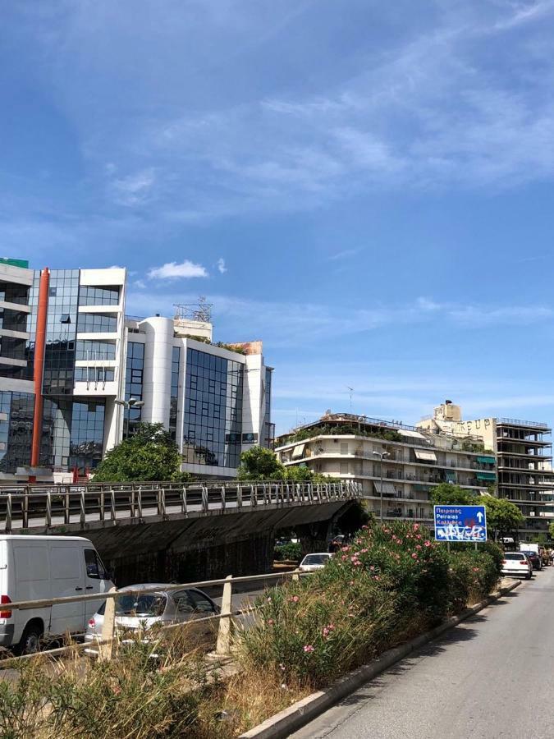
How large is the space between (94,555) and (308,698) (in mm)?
8316

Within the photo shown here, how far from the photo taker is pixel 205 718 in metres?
5.92

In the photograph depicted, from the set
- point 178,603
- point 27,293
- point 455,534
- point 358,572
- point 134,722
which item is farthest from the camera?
point 27,293

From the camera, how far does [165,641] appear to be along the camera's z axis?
6637mm

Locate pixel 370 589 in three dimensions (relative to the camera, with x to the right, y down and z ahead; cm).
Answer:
(141, 330, 1109)

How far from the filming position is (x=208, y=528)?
109 ft

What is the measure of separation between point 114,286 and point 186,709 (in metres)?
74.6

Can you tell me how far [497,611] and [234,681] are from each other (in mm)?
16427

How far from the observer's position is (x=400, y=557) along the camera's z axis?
42.3ft

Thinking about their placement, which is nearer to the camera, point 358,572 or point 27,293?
point 358,572

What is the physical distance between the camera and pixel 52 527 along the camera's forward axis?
71.4ft

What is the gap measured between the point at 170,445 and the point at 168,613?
55.3 meters

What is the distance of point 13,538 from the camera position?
484 inches

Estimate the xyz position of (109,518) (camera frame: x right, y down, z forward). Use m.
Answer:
(-5.78, 5.15, 25.47)

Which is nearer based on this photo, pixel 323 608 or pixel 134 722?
pixel 134 722

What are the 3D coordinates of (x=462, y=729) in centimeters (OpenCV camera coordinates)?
(190, 369, 755)

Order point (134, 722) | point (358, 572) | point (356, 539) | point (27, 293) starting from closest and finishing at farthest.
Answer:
point (134, 722)
point (358, 572)
point (356, 539)
point (27, 293)

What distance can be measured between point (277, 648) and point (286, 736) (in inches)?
49.4

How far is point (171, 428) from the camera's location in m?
78.6

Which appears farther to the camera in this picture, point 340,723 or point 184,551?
point 184,551

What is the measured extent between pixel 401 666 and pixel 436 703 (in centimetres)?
263

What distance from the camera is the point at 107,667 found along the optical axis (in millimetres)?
5621

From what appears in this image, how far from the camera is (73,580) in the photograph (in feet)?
46.3
